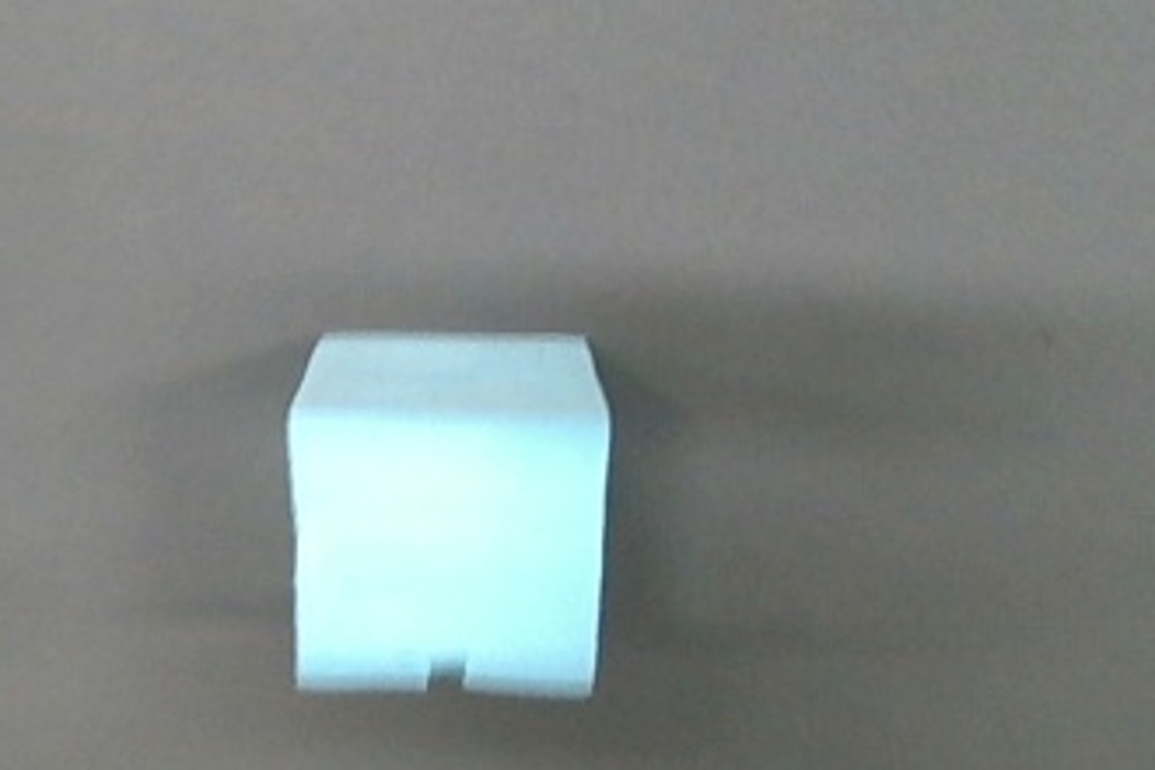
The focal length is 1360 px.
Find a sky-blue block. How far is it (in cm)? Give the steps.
Pixel: (449, 453)
Endpoints: (297, 510), (605, 517)
Apparent span = √((605 − 297)² + (517 − 510)²) = 308 px
True span ≈ 5.8 cm
Distance = focal length × true span ÷ apparent span = 1360 × 5.8 ÷ 308 = 25.6 cm
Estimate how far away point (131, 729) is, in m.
0.344
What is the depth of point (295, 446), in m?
0.256
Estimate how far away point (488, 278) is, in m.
0.304
